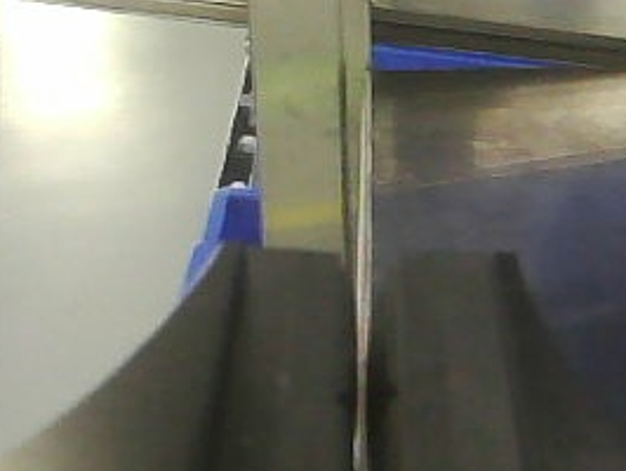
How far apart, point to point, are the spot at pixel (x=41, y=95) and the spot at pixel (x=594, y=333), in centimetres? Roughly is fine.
about 241 centimetres

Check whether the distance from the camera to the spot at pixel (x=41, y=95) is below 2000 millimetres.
no

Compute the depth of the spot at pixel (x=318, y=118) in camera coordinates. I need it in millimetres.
about 549 millimetres

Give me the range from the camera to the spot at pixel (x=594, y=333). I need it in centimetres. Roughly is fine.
about 39 centimetres

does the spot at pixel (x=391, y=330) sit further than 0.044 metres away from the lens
yes

